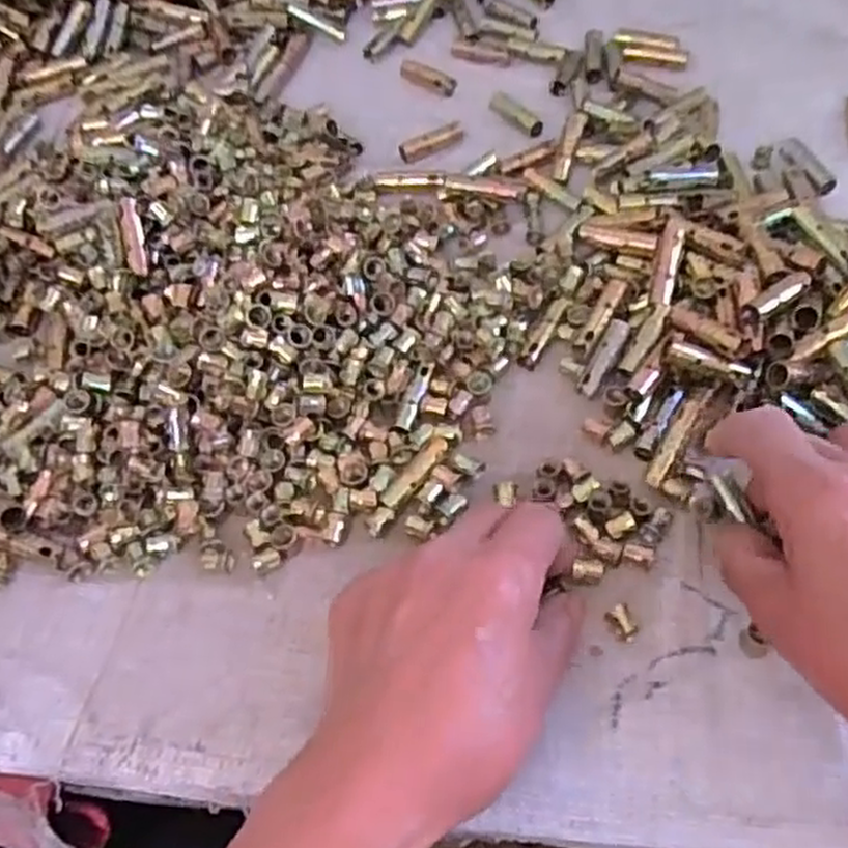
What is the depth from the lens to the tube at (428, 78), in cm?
52.8
